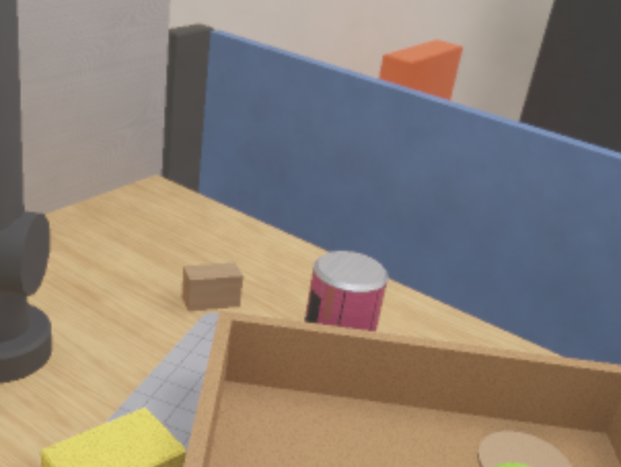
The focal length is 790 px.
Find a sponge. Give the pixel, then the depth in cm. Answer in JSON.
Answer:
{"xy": [112, 465], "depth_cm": 60.3}

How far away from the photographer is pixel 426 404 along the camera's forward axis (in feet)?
2.519

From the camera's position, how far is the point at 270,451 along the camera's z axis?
0.683 meters

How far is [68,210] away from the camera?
1038 mm

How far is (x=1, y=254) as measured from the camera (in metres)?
0.660

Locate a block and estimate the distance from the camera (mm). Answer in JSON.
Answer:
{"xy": [212, 286], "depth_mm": 862}
